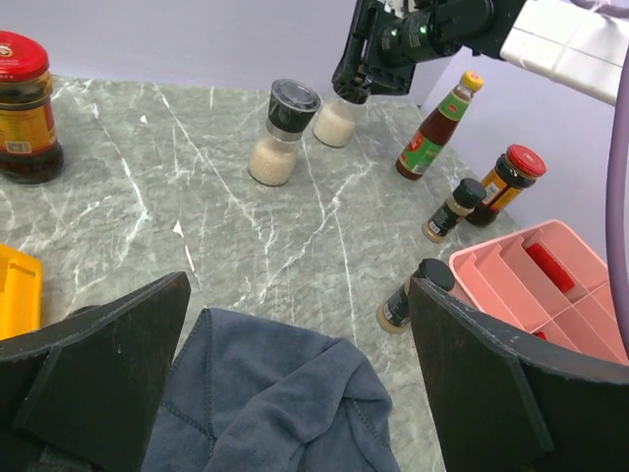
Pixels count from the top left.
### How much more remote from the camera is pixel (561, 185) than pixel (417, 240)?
Roughly 9.2 cm.

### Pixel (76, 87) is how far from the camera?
Roughly 52.4 cm.

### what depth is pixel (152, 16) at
Roughly 52.6 cm.

